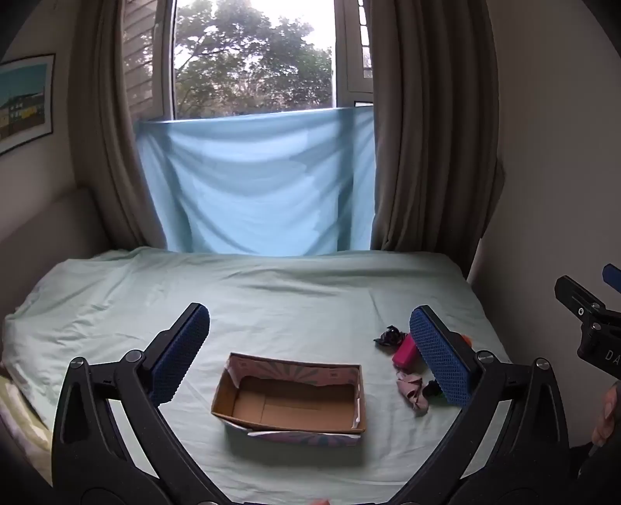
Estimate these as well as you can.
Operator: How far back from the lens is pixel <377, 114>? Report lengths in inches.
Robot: approx. 30.0 inches
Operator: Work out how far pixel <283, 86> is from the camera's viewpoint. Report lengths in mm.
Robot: approx. 916 millimetres
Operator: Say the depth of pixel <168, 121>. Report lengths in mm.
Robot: approx. 941 millimetres
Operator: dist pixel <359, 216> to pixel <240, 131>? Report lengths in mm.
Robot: approx. 698 millimetres
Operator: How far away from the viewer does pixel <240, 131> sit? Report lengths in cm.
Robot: approx. 97.3 centimetres
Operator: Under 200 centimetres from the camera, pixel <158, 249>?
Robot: yes
